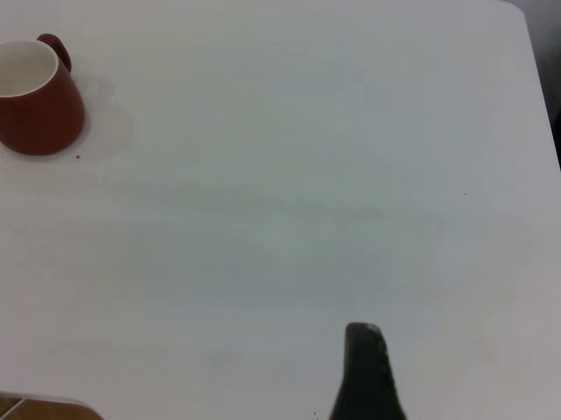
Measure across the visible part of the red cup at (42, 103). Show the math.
Real size ~ 12.4 cm
Opposite edges: (42, 34), (42, 155)
Size in pixels = 155 - 34 = 121 px
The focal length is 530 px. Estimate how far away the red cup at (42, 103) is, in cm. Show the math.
Depth = focal length * real size / size in pixels = 530 * 12.4 / 121 = 54.3 cm
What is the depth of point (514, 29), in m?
0.682
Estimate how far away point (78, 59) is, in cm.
63.3
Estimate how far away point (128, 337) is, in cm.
47.1
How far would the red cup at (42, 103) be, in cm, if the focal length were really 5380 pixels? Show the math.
Depth = focal length * real size / size in pixels = 5380 * 12.4 / 121 = 551.3 cm
